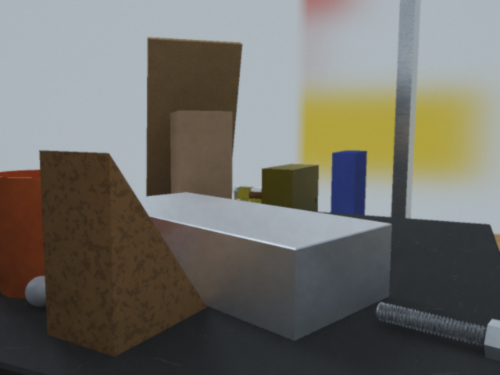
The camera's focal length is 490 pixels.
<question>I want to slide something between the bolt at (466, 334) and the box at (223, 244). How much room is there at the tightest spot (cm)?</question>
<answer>2</answer>
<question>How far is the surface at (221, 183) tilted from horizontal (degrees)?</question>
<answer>90</answer>
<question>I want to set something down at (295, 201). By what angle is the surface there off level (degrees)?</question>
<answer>90</answer>
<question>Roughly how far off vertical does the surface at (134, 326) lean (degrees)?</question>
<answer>0</answer>
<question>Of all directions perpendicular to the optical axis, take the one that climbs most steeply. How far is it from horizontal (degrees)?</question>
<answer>83</answer>
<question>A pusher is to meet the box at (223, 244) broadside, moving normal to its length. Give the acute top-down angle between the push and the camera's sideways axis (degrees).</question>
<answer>45</answer>
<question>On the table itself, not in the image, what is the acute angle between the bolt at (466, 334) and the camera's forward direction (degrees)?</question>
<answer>52</answer>
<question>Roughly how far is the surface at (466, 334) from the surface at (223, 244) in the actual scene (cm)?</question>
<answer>15</answer>
